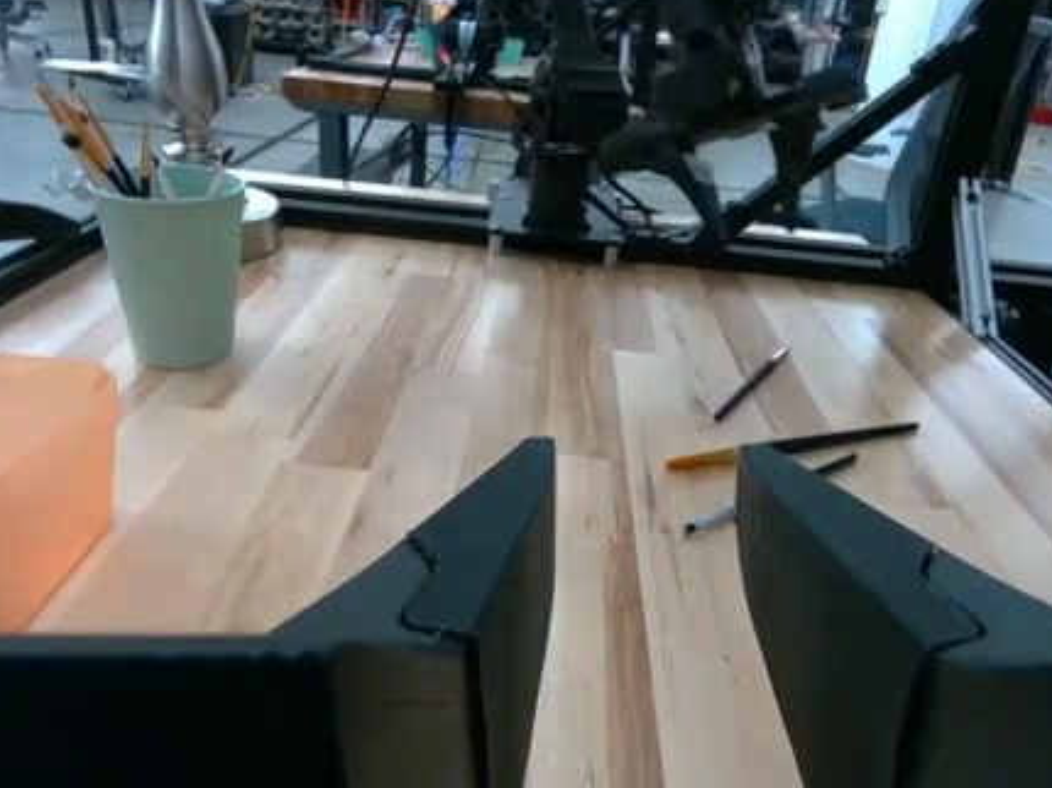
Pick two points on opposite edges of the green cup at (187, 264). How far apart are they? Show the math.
True size: about 6.9 cm
Endpoints: (115, 285), (237, 250)
Size in the image = sqrt((237 - 115)^2 + (285 - 250)^2) = 127 px
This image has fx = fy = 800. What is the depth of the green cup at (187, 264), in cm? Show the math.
Depth = focal length * true size / size in the image = 800 * 6.9 / 127 = 43.5 cm
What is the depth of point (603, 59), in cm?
68.9
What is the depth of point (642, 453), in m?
0.452
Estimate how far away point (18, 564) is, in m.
0.281
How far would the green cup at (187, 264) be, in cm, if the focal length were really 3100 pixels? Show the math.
Depth = focal length * true size / size in the image = 3100 * 6.9 / 127 = 168.4 cm
